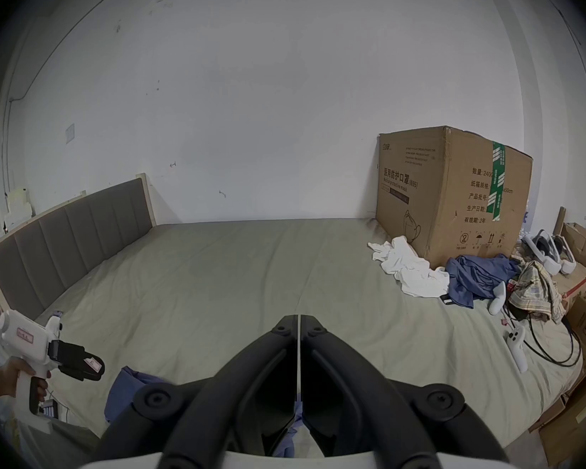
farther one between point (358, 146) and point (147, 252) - Point (358, 146)
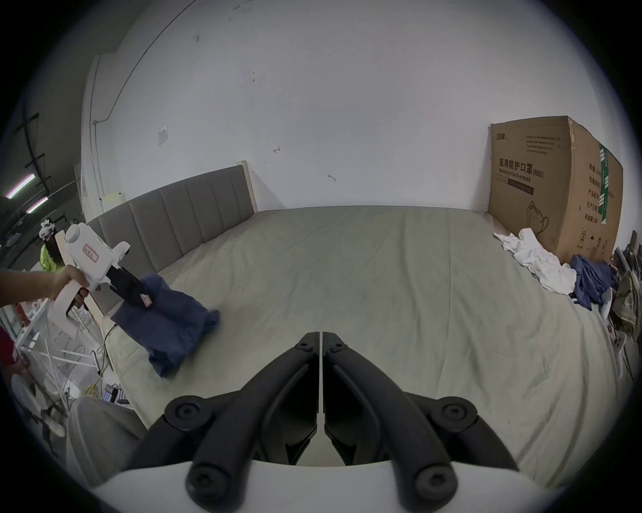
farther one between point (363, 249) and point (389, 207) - Point (389, 207)
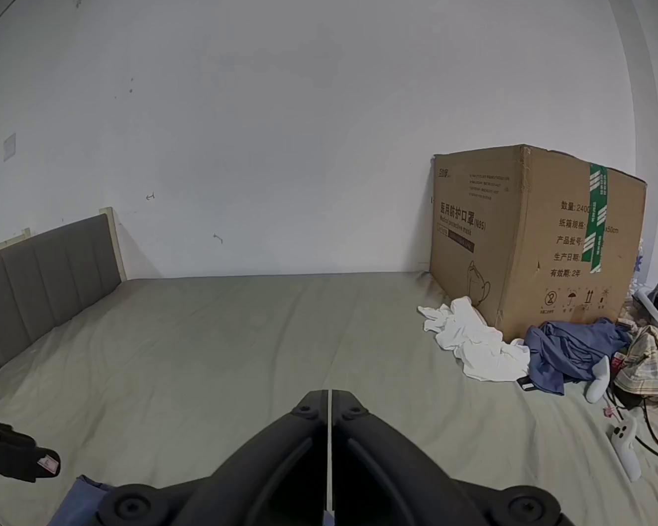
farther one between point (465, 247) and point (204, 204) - Point (204, 204)
